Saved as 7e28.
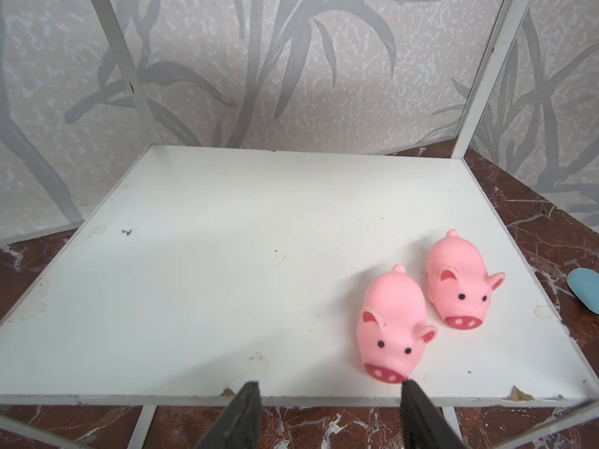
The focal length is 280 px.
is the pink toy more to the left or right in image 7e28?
Right.

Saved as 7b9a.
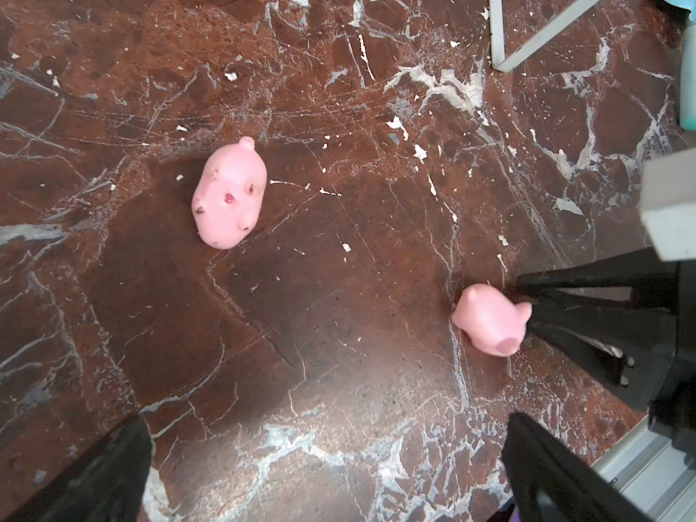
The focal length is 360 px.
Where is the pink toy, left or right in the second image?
Left.

